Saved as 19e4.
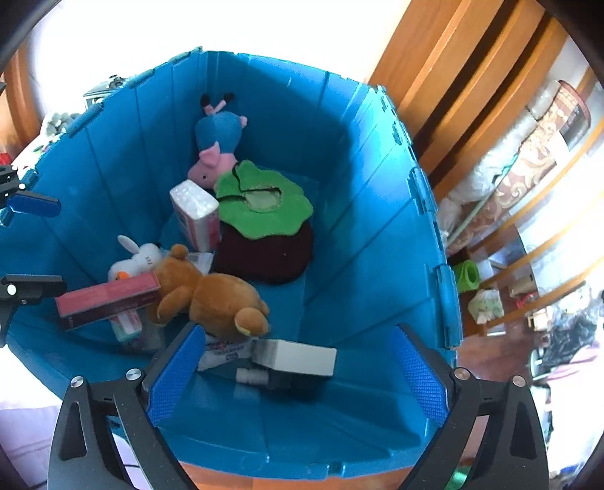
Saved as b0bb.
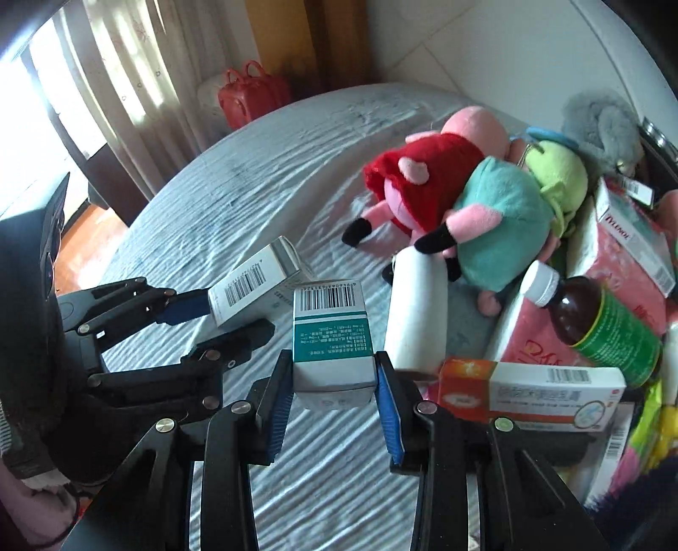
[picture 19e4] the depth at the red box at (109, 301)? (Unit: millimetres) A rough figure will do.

About 191 mm.

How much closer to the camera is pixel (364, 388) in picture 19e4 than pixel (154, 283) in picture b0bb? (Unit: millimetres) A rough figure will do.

77 mm.

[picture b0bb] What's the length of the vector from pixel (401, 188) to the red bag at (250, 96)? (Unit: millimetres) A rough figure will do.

About 666 mm.

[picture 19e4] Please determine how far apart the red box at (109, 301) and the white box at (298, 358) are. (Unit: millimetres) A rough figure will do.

About 225 mm.

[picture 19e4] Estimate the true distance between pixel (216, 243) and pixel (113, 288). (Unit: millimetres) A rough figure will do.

About 223 mm.

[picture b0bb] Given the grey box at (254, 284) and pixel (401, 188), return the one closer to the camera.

The grey box at (254, 284).

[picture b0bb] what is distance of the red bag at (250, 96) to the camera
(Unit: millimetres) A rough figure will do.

About 560 mm.

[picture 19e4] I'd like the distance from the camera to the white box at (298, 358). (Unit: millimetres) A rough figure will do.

About 240 mm.

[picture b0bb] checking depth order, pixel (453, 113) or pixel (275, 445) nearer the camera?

Pixel (275, 445).

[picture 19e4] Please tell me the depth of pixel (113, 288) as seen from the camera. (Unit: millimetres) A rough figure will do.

About 202 mm.

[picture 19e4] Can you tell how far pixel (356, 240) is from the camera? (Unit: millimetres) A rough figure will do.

About 297 mm.

